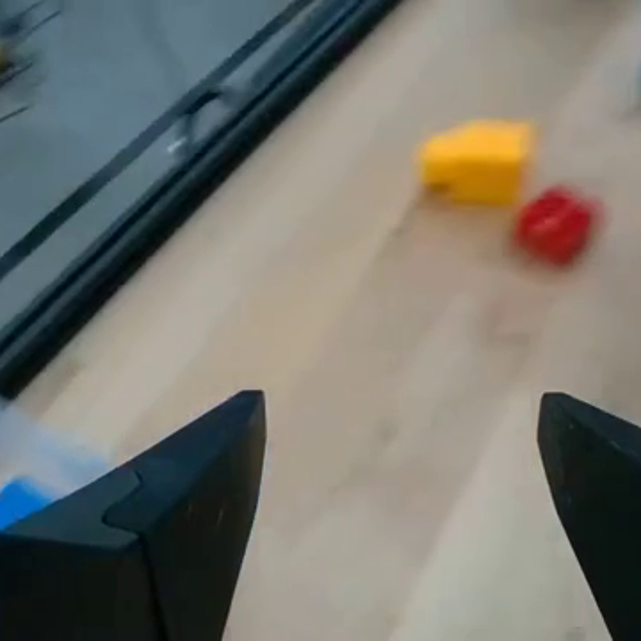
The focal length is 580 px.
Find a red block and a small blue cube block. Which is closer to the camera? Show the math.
Red block: at (556, 216), depth ≈ 28.9 cm
Small blue cube block: at (18, 499), depth ≈ 20.9 cm
Compare the depths: 20.9 < 28.9
Answer: small blue cube block
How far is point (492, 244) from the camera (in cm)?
30.7
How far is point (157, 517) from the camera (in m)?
0.06
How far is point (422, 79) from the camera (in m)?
0.40
